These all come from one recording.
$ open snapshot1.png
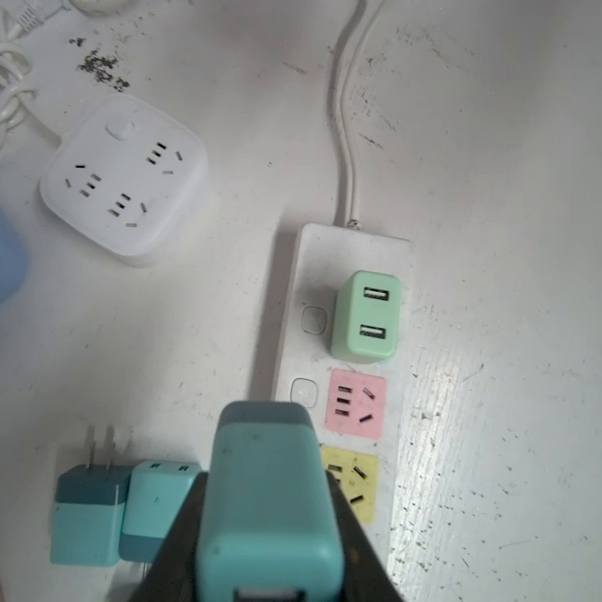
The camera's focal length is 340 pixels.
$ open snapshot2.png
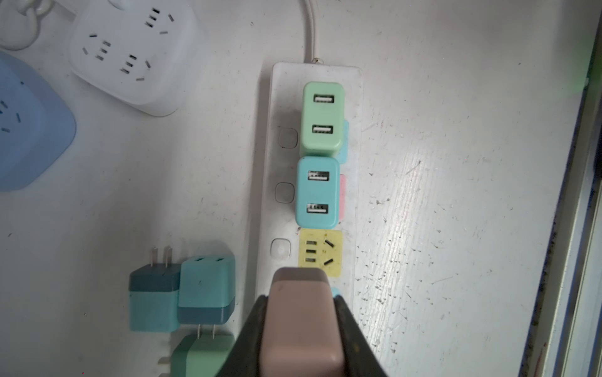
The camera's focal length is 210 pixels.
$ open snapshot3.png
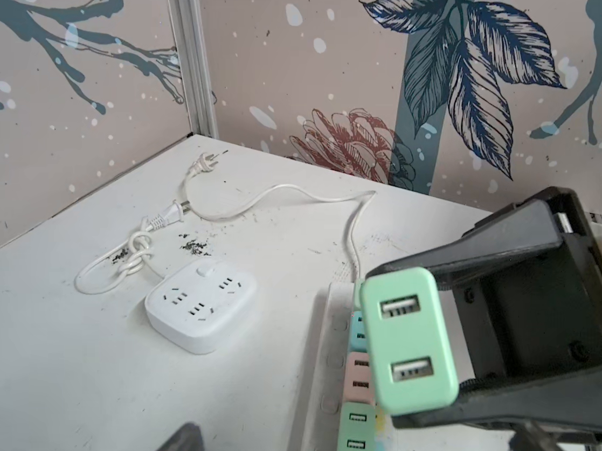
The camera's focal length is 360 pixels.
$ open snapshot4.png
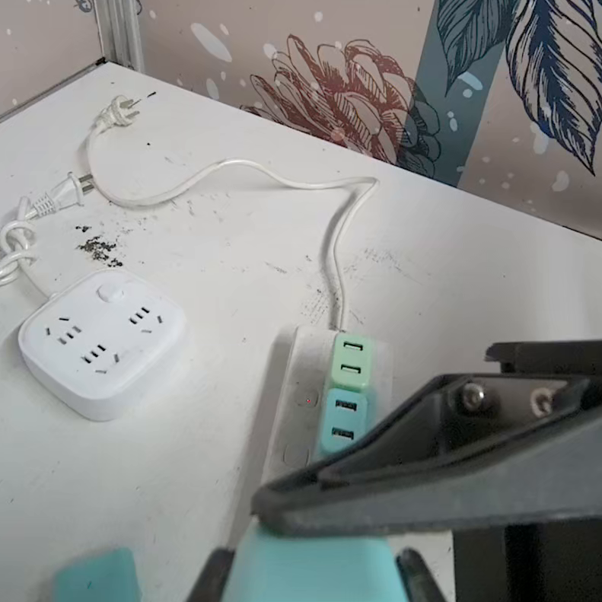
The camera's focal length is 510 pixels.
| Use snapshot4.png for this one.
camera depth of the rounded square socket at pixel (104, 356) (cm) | 36 |
